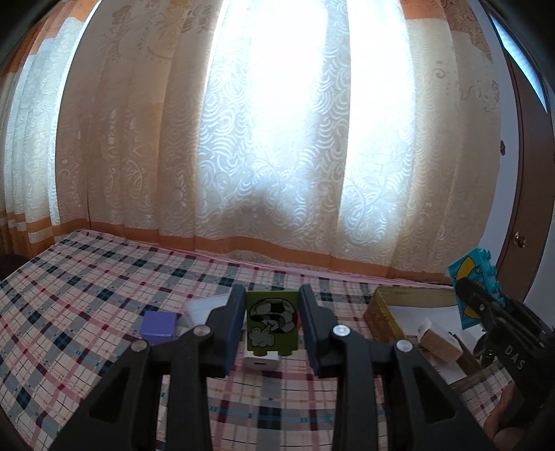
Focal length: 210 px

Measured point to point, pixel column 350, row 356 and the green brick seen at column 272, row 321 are 5.7 centimeters apart.
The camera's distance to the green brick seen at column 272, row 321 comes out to 11.1 centimeters.
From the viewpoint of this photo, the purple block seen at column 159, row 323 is 19.7 centimeters away.
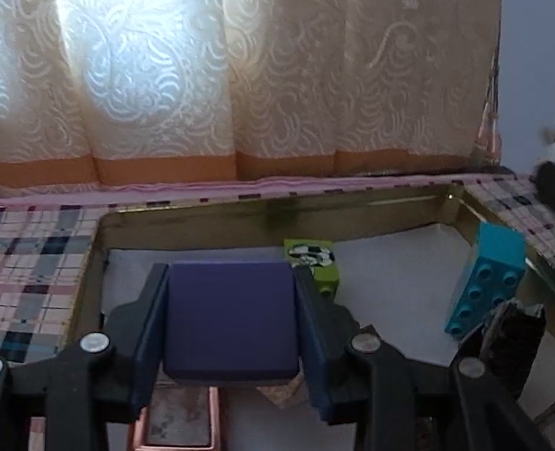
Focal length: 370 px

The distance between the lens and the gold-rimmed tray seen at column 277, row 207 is 25.9 centimeters.
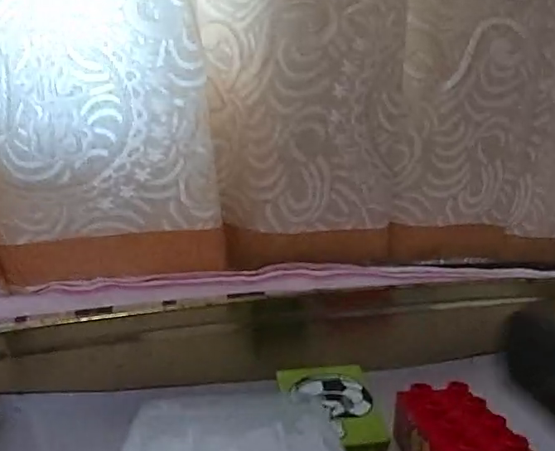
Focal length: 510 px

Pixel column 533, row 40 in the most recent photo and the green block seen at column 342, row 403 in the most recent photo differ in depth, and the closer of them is the green block seen at column 342, row 403 in the most recent photo.
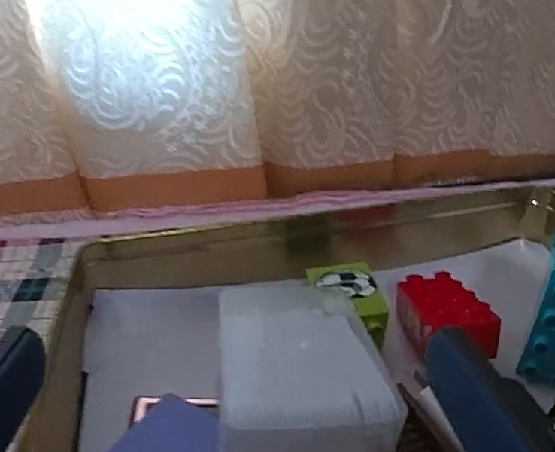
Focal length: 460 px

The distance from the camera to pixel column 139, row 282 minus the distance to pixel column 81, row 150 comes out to -8.7 centimeters.
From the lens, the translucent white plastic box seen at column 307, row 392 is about 12.9 centimeters away.
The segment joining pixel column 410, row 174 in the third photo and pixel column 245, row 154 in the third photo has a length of 10.3 centimeters.
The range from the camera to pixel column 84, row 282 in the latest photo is 21.5 centimeters.
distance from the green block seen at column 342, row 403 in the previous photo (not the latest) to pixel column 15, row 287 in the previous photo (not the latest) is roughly 22.3 centimeters
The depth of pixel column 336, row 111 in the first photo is 29.0 centimeters.
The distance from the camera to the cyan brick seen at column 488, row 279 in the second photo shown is 17.4 centimeters.
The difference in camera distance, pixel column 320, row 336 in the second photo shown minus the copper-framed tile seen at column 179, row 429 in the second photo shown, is -4.8 centimeters.
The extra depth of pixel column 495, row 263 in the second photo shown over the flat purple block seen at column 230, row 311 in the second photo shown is 6.8 centimeters.
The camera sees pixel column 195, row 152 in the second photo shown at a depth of 33.8 centimeters.
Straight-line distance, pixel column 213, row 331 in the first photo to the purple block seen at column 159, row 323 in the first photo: 16.6 centimeters.
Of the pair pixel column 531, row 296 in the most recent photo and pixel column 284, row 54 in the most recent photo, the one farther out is pixel column 284, row 54 in the most recent photo.
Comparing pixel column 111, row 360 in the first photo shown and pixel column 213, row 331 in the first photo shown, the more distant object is pixel column 111, row 360 in the first photo shown.
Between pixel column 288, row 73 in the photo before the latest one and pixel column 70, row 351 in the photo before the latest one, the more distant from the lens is pixel column 288, row 73 in the photo before the latest one.
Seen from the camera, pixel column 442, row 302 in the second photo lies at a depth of 23.2 centimeters.
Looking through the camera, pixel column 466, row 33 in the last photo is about 30.6 centimeters away.
